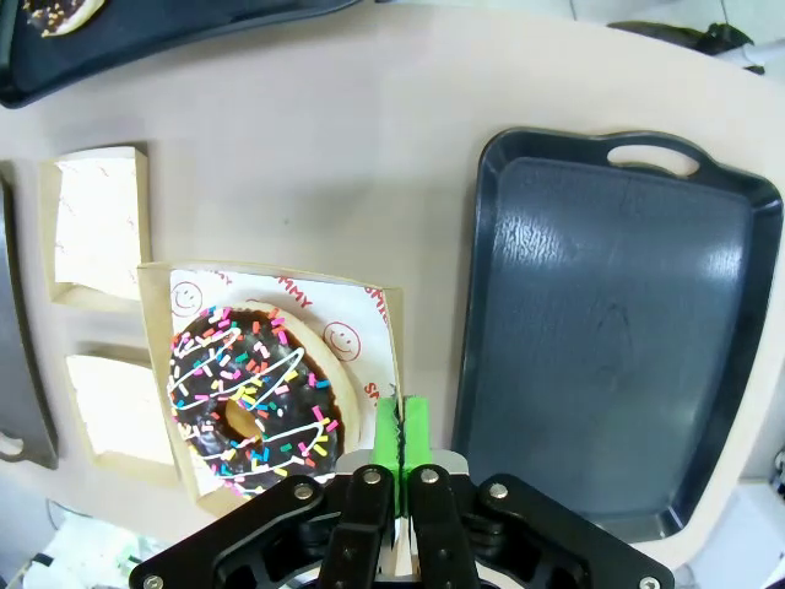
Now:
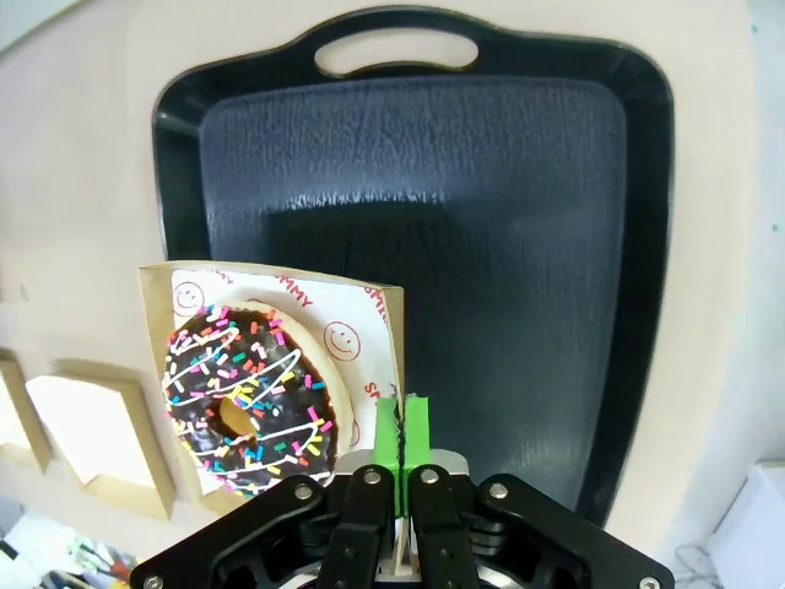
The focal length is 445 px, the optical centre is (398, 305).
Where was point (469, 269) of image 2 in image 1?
[667, 305]
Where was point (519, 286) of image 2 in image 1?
[690, 318]
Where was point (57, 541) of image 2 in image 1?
[105, 552]
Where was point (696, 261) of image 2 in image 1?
[773, 307]
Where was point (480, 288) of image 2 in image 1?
[670, 318]
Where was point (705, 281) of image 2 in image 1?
[776, 318]
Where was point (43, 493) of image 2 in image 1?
[135, 507]
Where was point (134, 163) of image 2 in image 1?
[419, 188]
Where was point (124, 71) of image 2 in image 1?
[415, 98]
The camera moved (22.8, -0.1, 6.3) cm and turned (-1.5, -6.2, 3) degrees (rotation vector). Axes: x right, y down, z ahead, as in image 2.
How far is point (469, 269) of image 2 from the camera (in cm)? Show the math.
In image 1: (667, 305)
Lens distortion: too large to triangulate
Estimated depth: about 24.7 cm
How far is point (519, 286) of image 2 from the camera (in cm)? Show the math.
In image 1: (690, 318)
Lens distortion: too large to triangulate
Estimated depth: about 24.6 cm
